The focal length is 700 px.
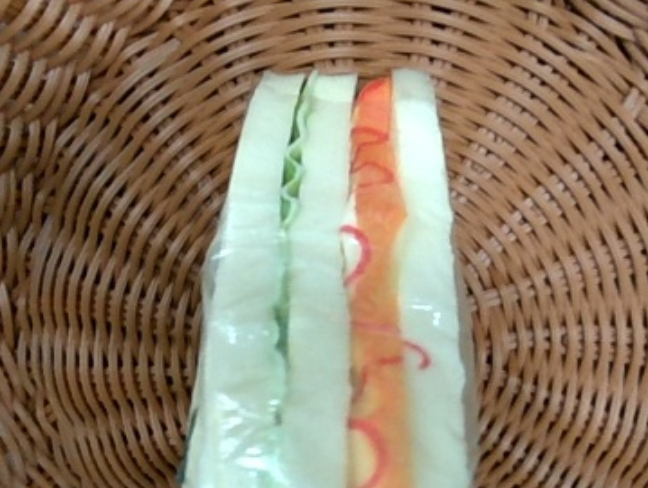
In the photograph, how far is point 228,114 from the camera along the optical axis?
0.204m

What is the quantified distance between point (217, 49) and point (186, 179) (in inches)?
1.48

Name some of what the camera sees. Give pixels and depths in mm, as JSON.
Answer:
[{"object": "sandwich", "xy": [331, 400], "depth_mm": 127}, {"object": "reddish-brown wicker basket", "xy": [15, 219], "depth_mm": 210}]

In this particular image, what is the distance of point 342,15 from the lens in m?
0.201

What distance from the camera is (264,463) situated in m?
0.122

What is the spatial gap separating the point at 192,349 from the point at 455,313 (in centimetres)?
9.7

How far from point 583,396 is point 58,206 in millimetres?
170

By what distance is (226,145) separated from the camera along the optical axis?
205 millimetres

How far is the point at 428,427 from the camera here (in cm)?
12.7

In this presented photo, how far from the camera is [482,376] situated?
0.695 feet

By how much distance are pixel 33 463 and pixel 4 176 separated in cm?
9.0

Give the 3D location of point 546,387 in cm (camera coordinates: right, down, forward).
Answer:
(6.8, 4.4, 21.2)

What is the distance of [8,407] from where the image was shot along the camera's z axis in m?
0.214

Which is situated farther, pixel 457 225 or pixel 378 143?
pixel 457 225

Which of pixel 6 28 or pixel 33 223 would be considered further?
pixel 33 223

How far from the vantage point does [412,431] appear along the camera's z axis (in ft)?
0.412

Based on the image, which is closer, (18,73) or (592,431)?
(18,73)

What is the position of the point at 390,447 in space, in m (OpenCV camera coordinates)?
(0.012, 0.036, 0.122)
